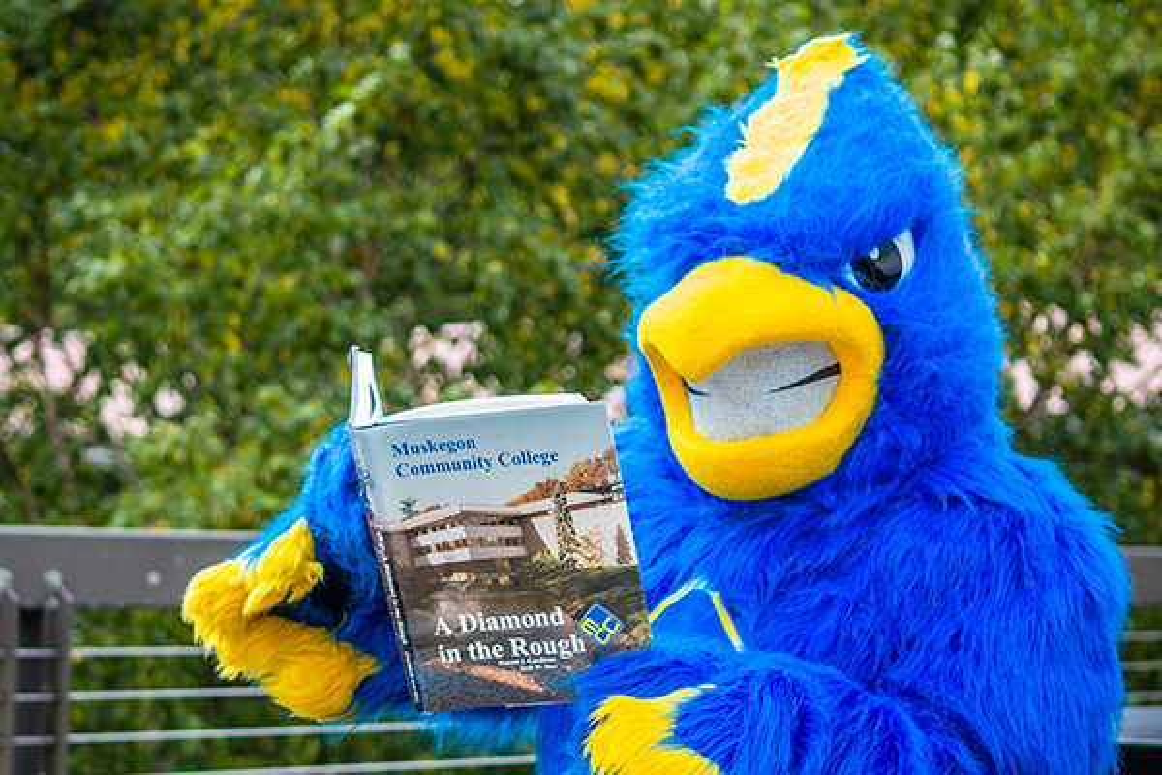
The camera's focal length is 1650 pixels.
Input: Quick one: is the mascot's head under 17 centimetres wide?
[1] No
[2] Yes
Output: 1
Input: At what distance from the camera does the book spine appear?
[1] 90 centimetres
[2] 155 centimetres
Output: 2
Input: Can you estimate how wide the hardcover book actually is?
[1] 50 centimetres
[2] 23 centimetres
Output: 2
Input: Tell me the distance between the camera and the hardcover book.
[1] 77 centimetres
[2] 152 centimetres
[3] 39 centimetres
Output: 2
Input: Sanity check: how long is the book spine really?
[1] 27 centimetres
[2] 52 centimetres
Output: 1
